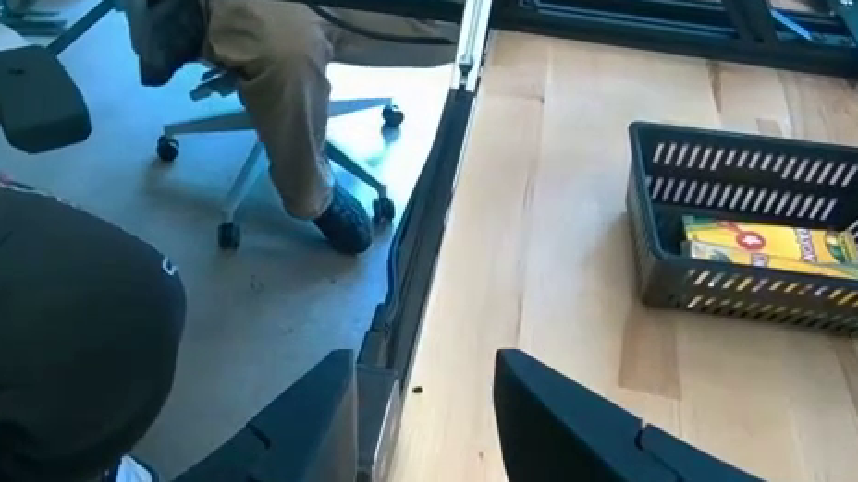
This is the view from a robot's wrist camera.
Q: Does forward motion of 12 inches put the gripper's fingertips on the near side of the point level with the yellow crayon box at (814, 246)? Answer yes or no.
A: no
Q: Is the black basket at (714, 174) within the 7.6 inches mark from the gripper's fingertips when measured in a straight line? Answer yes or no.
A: no
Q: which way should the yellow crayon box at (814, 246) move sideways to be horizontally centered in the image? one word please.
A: left
